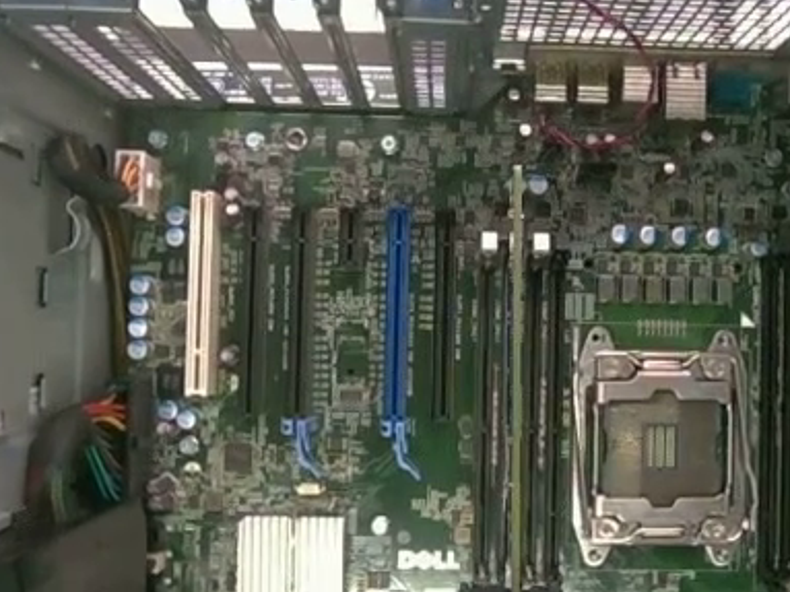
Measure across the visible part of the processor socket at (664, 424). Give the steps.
Actual span ≈ 8.3 cm
Edges: (664, 353), (664, 545)
Span in pixels = 545 − 353 = 192 px
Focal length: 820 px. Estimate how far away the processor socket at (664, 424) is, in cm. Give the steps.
Depth = focal length × actual span ÷ span in pixels = 820 × 8.3 ÷ 192 = 35.4 cm
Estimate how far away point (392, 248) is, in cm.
34.4
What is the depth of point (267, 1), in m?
0.246
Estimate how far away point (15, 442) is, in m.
0.274
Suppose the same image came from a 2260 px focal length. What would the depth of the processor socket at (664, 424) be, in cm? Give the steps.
Depth = focal length × actual span ÷ span in pixels = 2260 × 8.3 ÷ 192 = 97.7 cm
